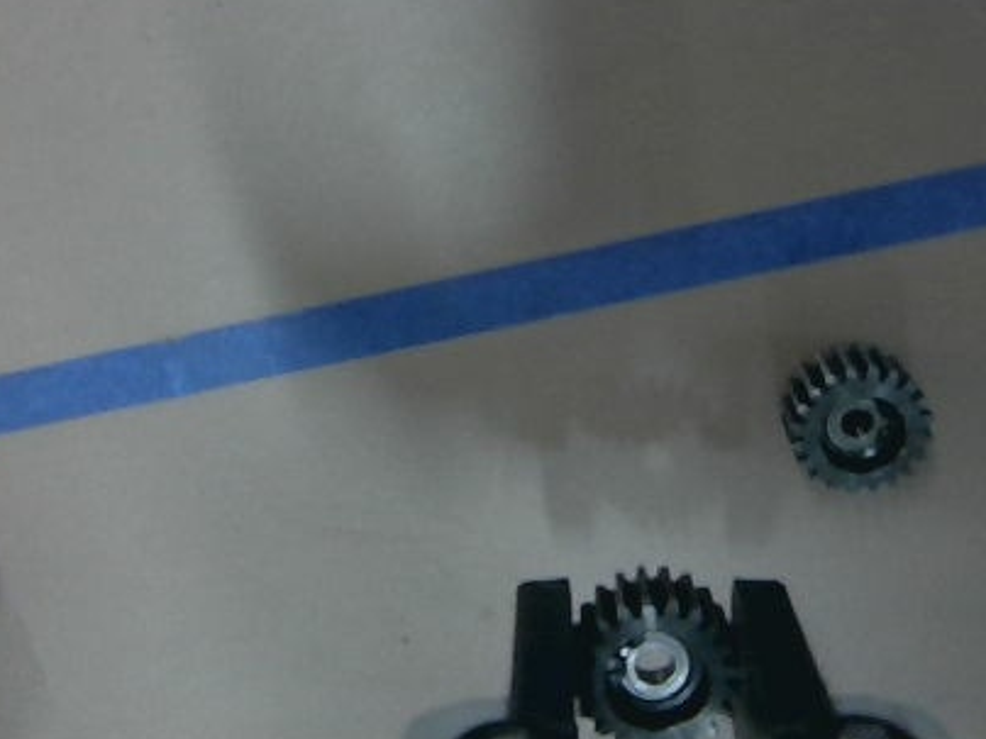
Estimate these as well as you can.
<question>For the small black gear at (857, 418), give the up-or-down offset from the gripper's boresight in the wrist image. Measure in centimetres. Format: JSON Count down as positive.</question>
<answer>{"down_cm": -2.8}</answer>
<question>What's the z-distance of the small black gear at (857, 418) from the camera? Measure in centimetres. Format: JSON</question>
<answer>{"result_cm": 17.8}</answer>
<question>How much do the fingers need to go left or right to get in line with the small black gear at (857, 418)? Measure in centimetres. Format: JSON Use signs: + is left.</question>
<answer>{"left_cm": -3.4}</answer>
